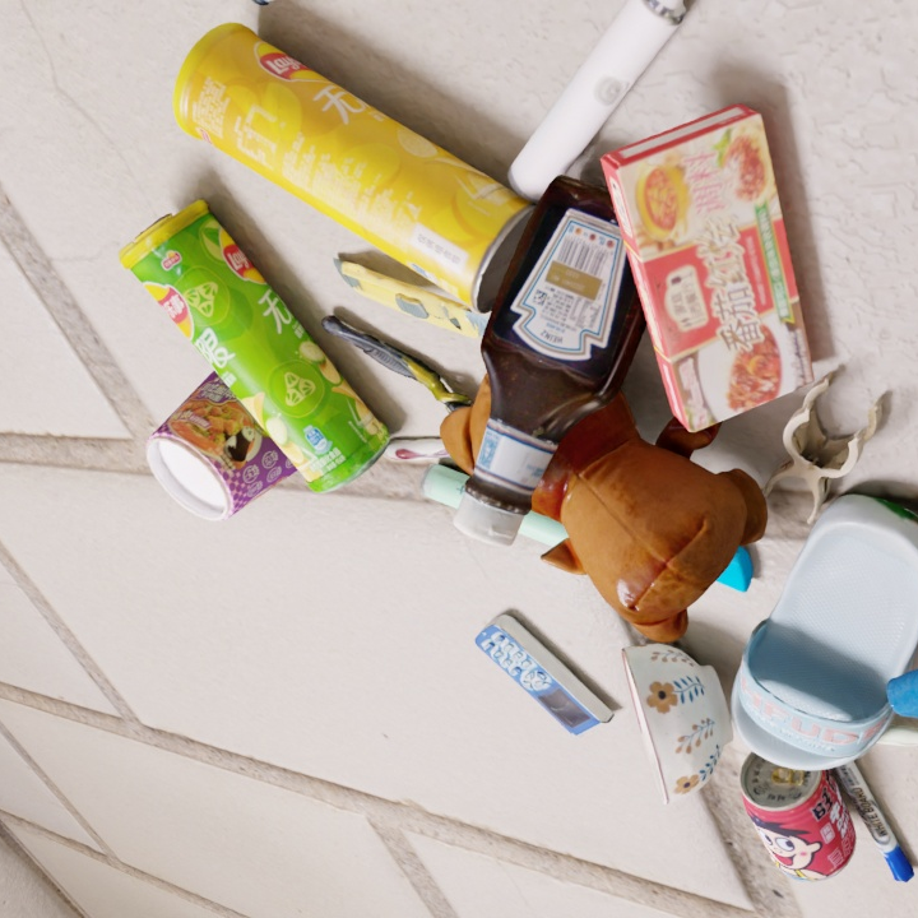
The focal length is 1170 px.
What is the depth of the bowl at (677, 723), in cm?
83.7
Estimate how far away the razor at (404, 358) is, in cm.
80.4
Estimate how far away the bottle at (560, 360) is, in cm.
62.5
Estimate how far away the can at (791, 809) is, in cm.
84.3
